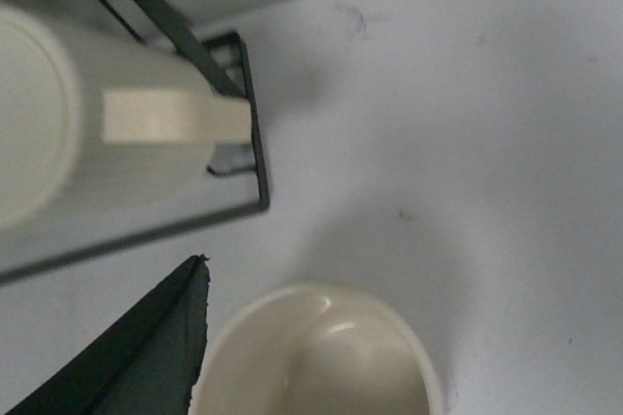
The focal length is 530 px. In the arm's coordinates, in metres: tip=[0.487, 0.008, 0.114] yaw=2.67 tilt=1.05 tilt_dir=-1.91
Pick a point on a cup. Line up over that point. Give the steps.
Cup: at (65, 120)
Where the gripper would land: (452, 366)
Gap right in the image ~ -0.110 m
Gap up in the image ~ 0.056 m
Image right, in the arm's axes = (cos(yaw), sin(yaw)) = (cos(2.67), sin(2.67)) = (-0.891, 0.454)
Image up, in the arm's axes = (-sin(yaw), cos(yaw)) = (-0.454, -0.891)
Move = gap right * image right + gap up * image up = -0.110 * (-0.891, 0.454) + 0.056 * (-0.454, -0.891) = (0.073, -0.100) m
Target = tip + move = (0.487, 0.008) + (0.073, -0.100) = (0.560, -0.092) m
Distance to move = sqrt(0.073**2 + (-0.100)**2) = 0.124 m
Lined up before the move (within 0.02 m)? 0.124 >= 0.02, so no
